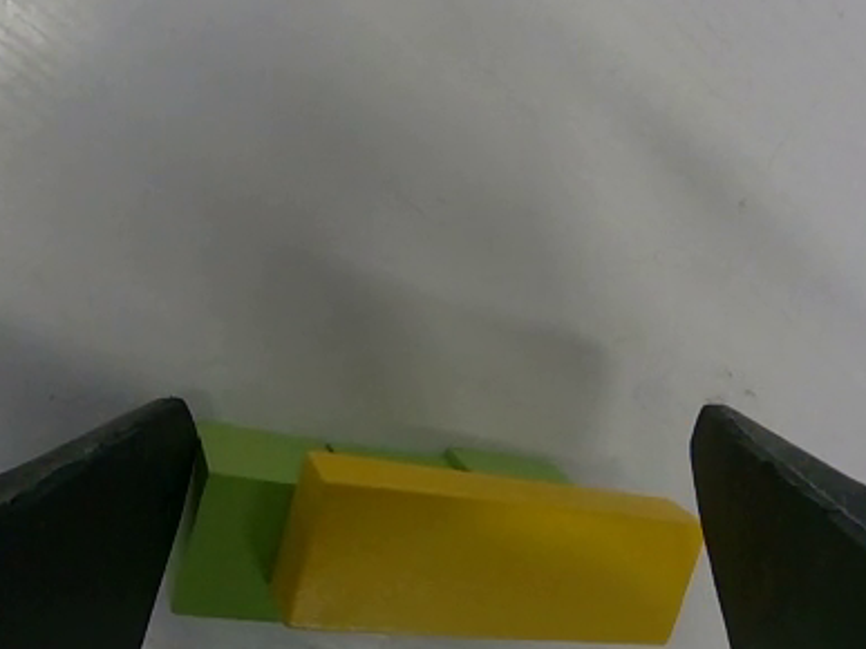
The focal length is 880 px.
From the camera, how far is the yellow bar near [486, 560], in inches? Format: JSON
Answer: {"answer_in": 5.8}
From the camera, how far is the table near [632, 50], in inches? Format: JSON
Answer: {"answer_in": 7.0}
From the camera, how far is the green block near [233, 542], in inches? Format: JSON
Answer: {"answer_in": 5.7}
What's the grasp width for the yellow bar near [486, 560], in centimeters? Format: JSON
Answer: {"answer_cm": 2.7}
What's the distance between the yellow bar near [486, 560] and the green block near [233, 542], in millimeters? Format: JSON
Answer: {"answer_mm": 42}
